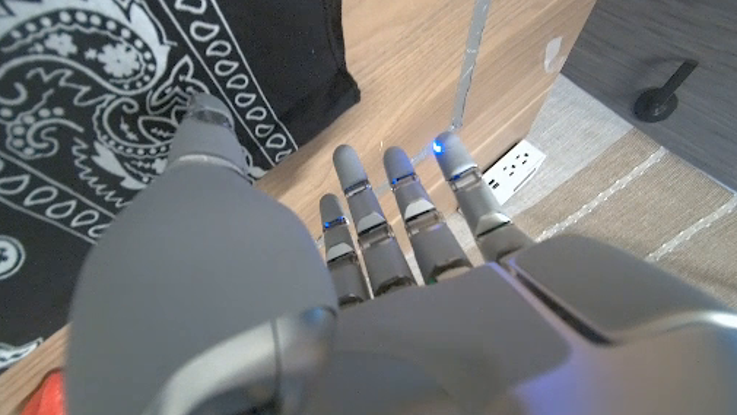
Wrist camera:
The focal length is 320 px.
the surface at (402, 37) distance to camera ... 21 centimetres
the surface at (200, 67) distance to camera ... 13 centimetres
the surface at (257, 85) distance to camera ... 15 centimetres
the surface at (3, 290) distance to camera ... 13 centimetres
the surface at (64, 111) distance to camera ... 11 centimetres
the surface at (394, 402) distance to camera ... 5 centimetres
